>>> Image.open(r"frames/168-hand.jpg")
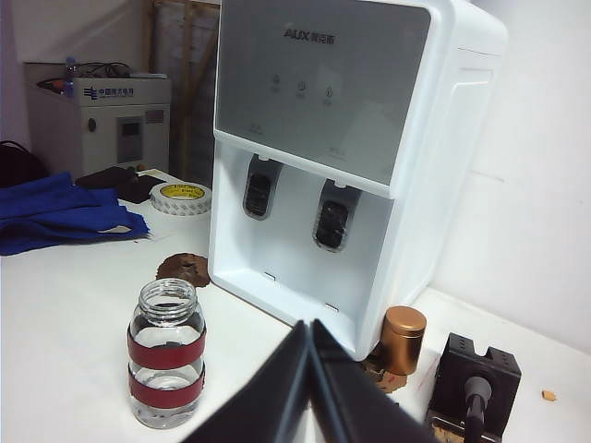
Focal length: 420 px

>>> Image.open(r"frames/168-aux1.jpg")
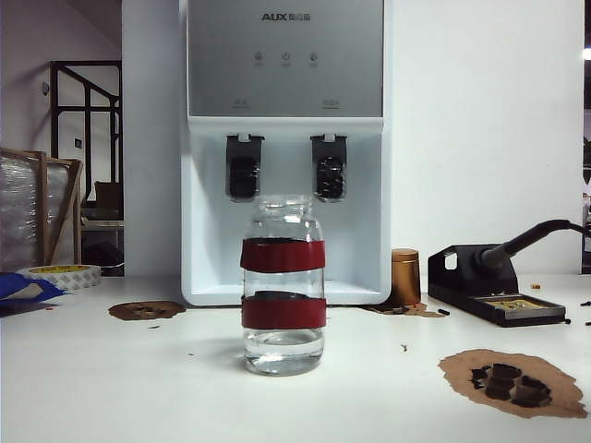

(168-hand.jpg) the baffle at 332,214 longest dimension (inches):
2
